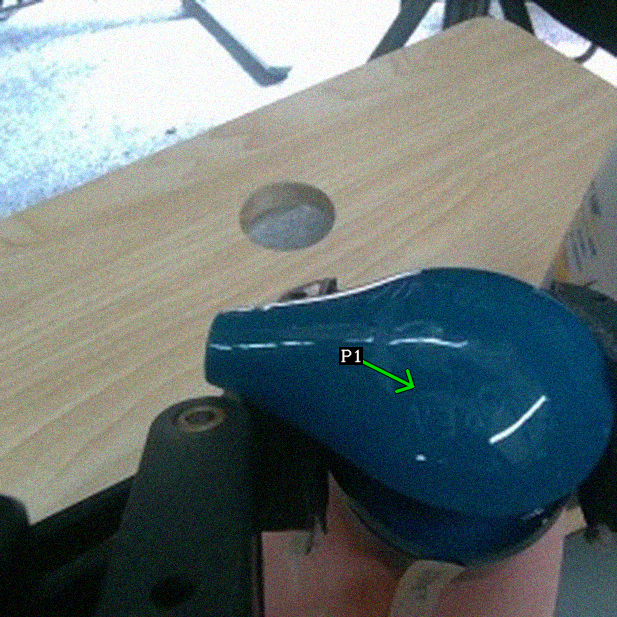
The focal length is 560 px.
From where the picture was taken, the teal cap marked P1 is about 72 mm away.
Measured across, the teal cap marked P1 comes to 43 mm.
